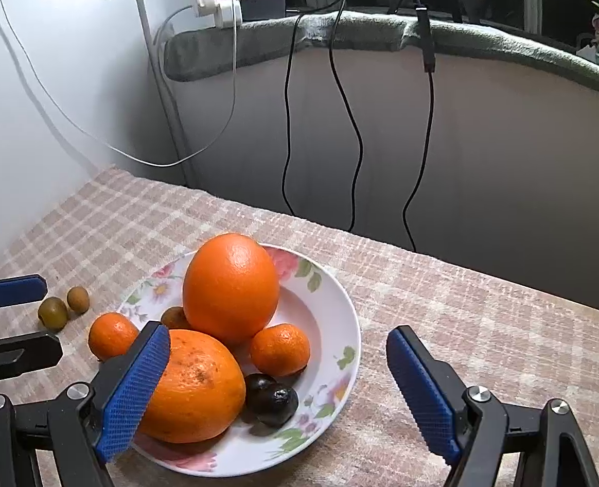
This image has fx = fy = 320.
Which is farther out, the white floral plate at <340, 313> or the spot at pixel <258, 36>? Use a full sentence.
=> Given the white floral plate at <340, 313> and the spot at pixel <258, 36>, the farther one from the lens is the spot at pixel <258, 36>.
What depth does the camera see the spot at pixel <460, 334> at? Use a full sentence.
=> The depth at the spot at pixel <460, 334> is 21.3 cm.
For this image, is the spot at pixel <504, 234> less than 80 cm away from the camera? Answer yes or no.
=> yes
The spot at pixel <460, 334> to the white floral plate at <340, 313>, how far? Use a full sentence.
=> Measured in 3D, the distance from the spot at pixel <460, 334> to the white floral plate at <340, 313> is 9.9 cm.
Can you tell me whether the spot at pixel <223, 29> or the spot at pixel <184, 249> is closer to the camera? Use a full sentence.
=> Of the spot at pixel <223, 29> and the spot at pixel <184, 249>, nearest the camera position is the spot at pixel <184, 249>.
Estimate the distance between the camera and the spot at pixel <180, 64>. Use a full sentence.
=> The spot at pixel <180, 64> is at a depth of 45.3 cm.
